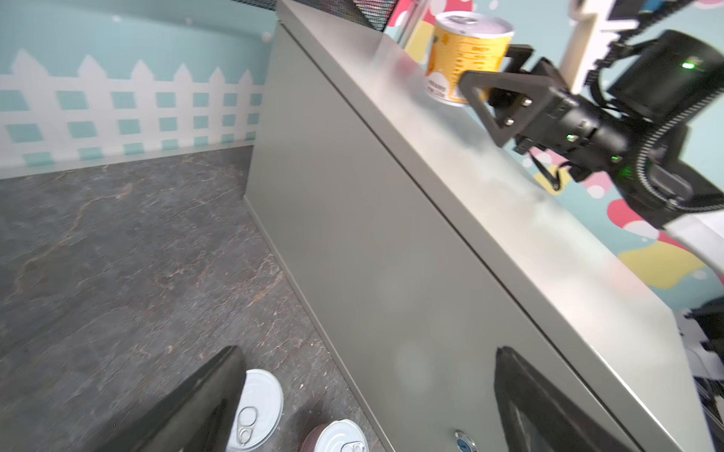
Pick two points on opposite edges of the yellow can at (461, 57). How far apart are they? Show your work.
Real size: about 6.7 cm
Edges: (430, 53), (500, 64)
Apparent size = sqrt((500 - 430)^2 + (64 - 53)^2) = 71 px
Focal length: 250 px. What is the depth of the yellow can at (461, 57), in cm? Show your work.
Depth = focal length * real size / apparent size = 250 * 6.7 / 71 = 23.6 cm
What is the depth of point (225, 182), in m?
0.533
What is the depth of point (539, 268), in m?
0.202
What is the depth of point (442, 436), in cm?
29.7
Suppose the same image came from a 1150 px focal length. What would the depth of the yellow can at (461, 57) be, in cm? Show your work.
Depth = focal length * real size / apparent size = 1150 * 6.7 / 71 = 108.5 cm
